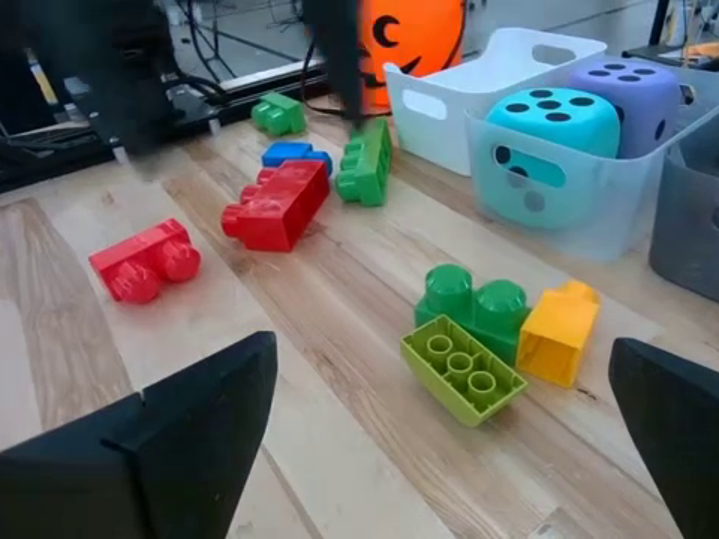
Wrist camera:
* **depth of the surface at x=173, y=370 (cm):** 29.8
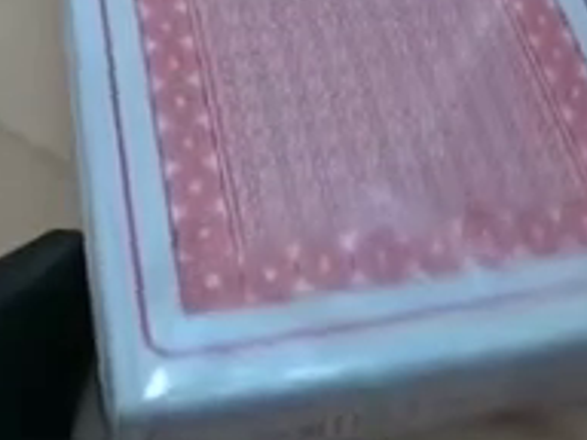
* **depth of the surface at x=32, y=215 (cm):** 10.2
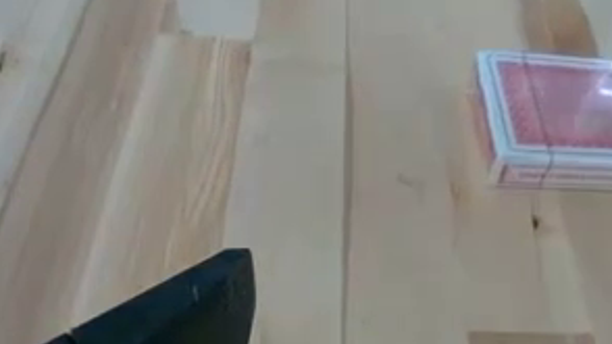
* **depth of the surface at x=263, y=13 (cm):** 34.0
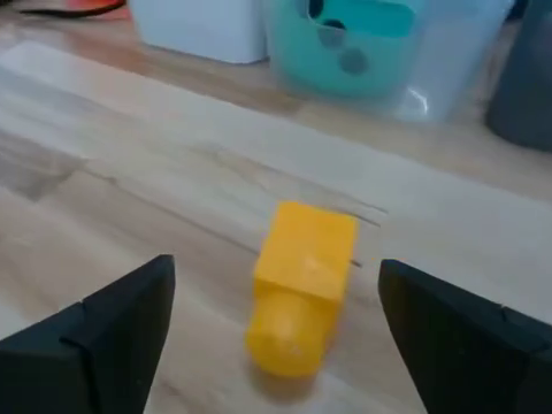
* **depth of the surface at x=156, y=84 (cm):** 27.1
